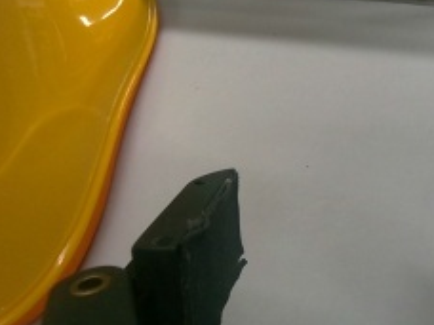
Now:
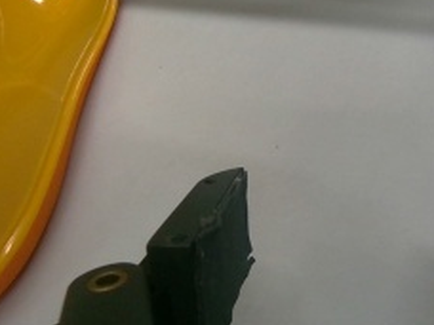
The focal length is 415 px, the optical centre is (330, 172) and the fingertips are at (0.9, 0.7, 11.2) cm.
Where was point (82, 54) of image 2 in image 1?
[126, 76]
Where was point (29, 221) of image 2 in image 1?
[78, 236]
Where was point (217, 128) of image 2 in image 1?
[247, 145]
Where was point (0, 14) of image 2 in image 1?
[60, 40]
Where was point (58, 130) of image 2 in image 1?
[104, 149]
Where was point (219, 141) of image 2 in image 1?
[249, 158]
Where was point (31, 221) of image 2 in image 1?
[80, 236]
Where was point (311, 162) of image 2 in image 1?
[332, 177]
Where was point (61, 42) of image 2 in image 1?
[107, 65]
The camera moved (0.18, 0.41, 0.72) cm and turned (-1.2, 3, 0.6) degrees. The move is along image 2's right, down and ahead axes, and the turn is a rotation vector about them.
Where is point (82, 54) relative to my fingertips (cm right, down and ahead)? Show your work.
In image 1: (126, 76)
Lens distortion: small
Without the rotation = (126, 76) rotated by (1.2, -3, -0.6) degrees = (96, 66)
Parallax in x = 96 - 82 = 14 px
Pixels from centre = 96 - 330 = -234 px
Depth = (focal length × move right - pixels from centre × move ahead) / parallax = (415 × 0.18 - (-234) × 0.72) / 14 = (74.7 - (-168.48)) / 14 = 243.18 / 14 = 17.4 cm
Right of the camera = (x - centre x) × depth / focal length = (82 - 330) × 17.4 / 415 = -10.4 cm
Down from the camera = (y - centre y) × depth / focal length = (54 - 172) × 17.4 / 415 = -4.9 cm
Offset = (right, down, depth) - fingertips = (-10.4, -4.9, 17.4) - (0.9, 0.7, 11.2) = (-11.3, -5.6, 6.2) cm
Is that point where the fingertips would close? no
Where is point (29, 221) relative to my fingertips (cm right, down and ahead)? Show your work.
In image 1: (78, 236)
Lens distortion: small
Without the rotation = (78, 236) rotated by (1.2, -3, -0.6) degrees = (49, 232)
Parallax in x = 49 - 29 = 20 px
Pixels from centre = 49 - 330 = -281 px
Depth = (focal length × move right - pixels from centre × move ahead) / parallax = (415 × 0.18 - (-281) × 0.72) / 20 = (74.7 - (-202.32)) / 20 = 277.02 / 20 = 13.9 cm
Right of the camera = (x - centre x) × depth / focal length = (29 - 330) × 13.9 / 415 = -10.1 cm
Down from the camera = (y - centre y) × depth / focal length = (221 - 172) × 13.9 / 415 = 1.6 cm
Offset = (right, down, depth) - fingertips = (-10.1, 1.6, 13.9) - (0.9, 0.7, 11.2) = (-11.0, 0.9, 2.7) cm
Is that point where the fingertips would close? no
